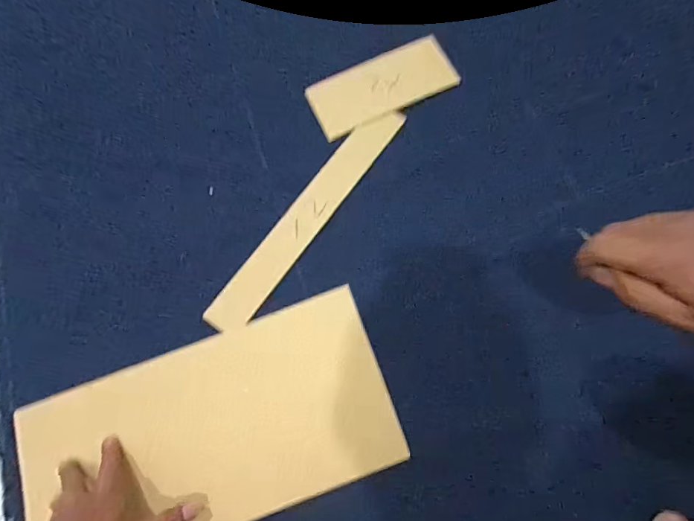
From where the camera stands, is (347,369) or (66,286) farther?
(66,286)

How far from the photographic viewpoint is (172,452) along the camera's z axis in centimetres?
50.9

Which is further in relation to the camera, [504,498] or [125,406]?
[125,406]

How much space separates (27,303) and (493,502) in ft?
2.14

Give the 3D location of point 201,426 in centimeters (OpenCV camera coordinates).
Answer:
(-17.0, 19.7, 51.6)

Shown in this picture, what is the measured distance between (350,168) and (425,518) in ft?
1.47

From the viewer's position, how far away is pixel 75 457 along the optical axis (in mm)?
507

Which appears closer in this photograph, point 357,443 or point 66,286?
point 357,443

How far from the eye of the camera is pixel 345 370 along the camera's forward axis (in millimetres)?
503

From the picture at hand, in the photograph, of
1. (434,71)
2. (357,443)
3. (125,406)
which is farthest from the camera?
(434,71)

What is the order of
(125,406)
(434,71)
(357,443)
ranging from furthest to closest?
(434,71), (125,406), (357,443)

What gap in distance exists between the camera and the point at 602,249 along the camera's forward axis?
10.56 inches

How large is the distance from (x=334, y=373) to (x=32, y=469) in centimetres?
35.2

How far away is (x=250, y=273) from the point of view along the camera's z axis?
540 millimetres

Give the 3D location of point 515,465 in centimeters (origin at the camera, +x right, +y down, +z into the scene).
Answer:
(20.4, 24.7, 48.4)

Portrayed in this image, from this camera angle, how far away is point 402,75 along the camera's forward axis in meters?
0.60

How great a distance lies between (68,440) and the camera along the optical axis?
0.51 meters

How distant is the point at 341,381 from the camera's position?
50.2 cm

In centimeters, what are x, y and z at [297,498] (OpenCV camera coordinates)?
(-5.3, 26.9, 48.0)

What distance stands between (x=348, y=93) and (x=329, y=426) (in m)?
0.44

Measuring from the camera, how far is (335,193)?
56.3cm

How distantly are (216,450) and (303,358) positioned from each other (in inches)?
5.61

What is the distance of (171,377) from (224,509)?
16.3cm
